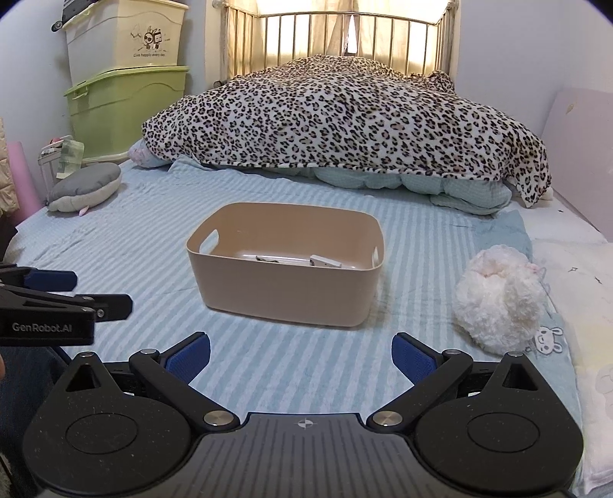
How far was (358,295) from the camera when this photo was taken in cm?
37.9

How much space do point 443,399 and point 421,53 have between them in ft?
7.14

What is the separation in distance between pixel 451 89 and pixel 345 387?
1433 mm

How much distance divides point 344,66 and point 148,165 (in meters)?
1.12

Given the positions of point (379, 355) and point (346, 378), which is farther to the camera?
point (379, 355)

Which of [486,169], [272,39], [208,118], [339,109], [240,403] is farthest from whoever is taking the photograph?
[272,39]

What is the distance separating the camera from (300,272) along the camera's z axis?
0.36 m

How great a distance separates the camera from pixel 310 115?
0.80 meters

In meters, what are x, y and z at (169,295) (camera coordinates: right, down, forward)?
(-0.240, 0.046, 0.462)

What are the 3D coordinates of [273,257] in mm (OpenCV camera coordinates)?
(-66, -22, 568)

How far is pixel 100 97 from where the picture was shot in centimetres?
89.1

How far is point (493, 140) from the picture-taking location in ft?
2.10

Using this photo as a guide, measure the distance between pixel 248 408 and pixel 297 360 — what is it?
9.5cm

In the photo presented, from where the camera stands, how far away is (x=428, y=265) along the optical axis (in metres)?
0.56

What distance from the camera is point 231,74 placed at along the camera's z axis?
1566 millimetres

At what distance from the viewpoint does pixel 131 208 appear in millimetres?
722

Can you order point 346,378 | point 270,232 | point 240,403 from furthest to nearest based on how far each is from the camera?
point 270,232 → point 346,378 → point 240,403

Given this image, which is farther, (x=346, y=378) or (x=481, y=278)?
(x=481, y=278)

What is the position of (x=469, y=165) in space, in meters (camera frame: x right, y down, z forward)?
(0.474, -0.300, 0.694)

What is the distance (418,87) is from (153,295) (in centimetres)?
98.5

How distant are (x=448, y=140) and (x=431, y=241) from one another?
0.33 meters

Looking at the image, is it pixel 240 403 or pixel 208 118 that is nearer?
pixel 240 403

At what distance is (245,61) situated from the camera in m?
1.64
